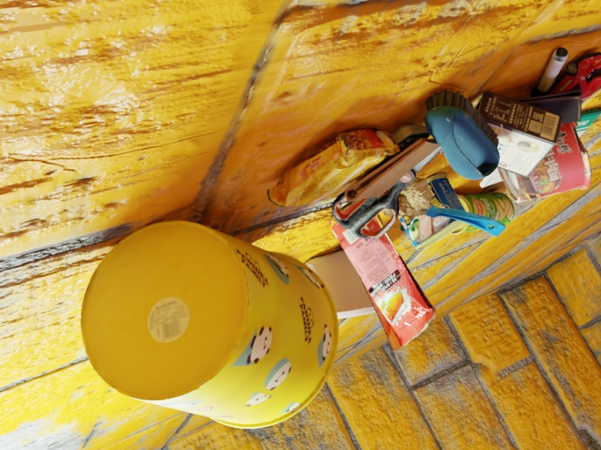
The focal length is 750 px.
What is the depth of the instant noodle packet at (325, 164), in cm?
84.4
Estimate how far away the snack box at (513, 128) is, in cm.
96.5
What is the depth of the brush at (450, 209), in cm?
108.8
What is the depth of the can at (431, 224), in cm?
118.0
